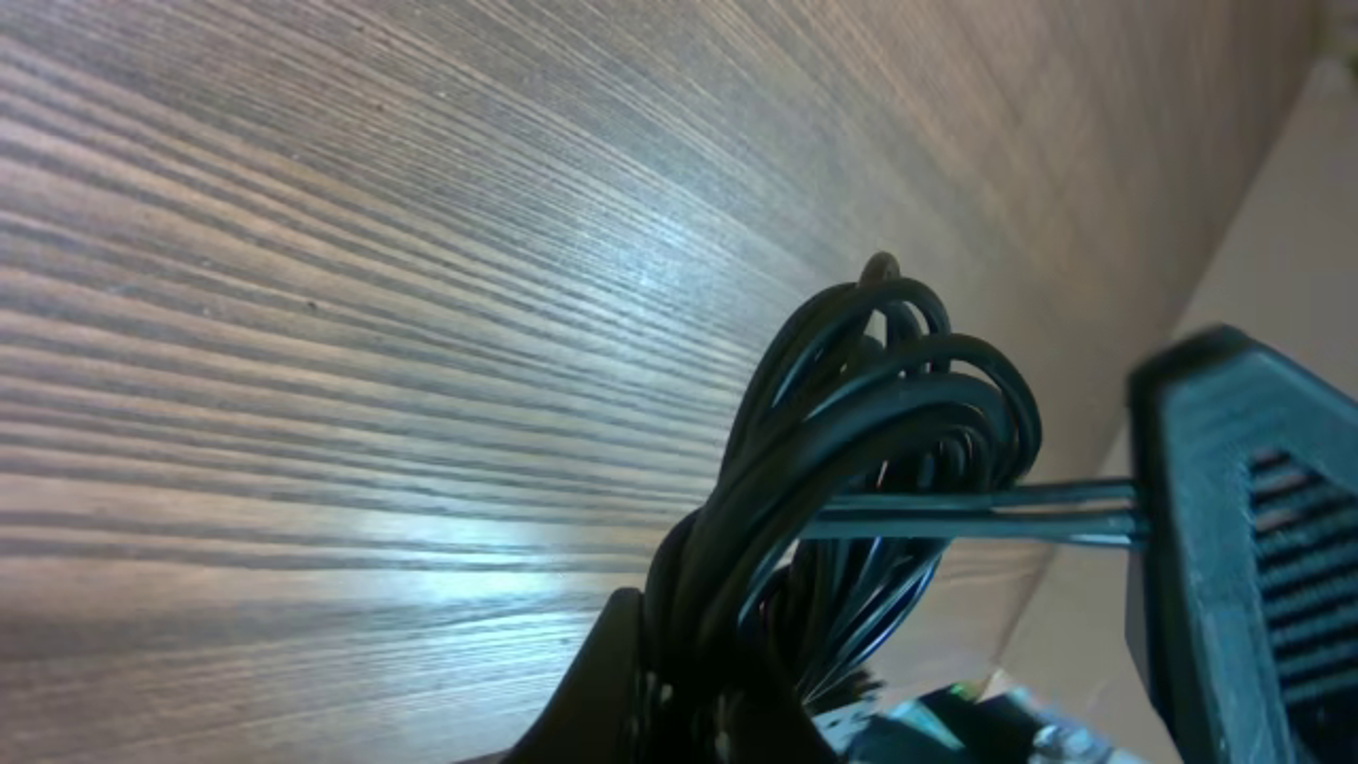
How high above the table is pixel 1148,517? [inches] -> Roughly 7.2 inches
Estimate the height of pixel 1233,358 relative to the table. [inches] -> Roughly 7.2 inches
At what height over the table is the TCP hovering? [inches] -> Roughly 5.9 inches
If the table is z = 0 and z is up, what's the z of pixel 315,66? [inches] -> Roughly 0.0 inches
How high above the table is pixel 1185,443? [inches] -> Roughly 7.2 inches
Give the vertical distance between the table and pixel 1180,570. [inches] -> Roughly 7.5 inches
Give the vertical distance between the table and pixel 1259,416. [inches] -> Roughly 7.4 inches
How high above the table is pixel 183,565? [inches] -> Roughly 0.0 inches
